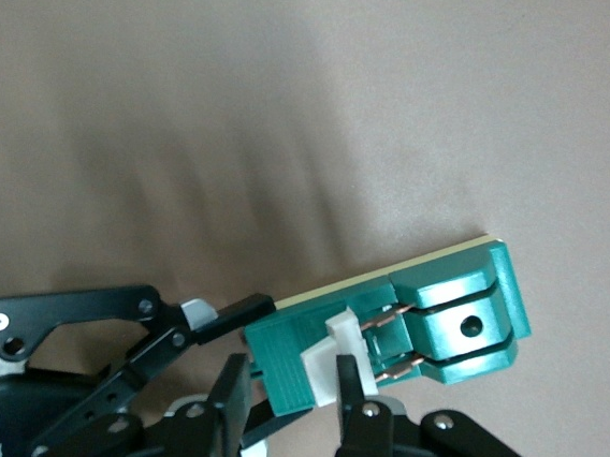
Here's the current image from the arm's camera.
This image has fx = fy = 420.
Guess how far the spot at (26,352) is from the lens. approx. 151 mm
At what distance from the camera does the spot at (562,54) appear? approx. 185 mm
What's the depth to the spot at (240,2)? approx. 194 mm
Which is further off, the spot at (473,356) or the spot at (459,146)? the spot at (459,146)
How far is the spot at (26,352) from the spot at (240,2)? approx. 171 mm
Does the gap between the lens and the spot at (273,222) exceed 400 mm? no
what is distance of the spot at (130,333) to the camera approx. 213 mm
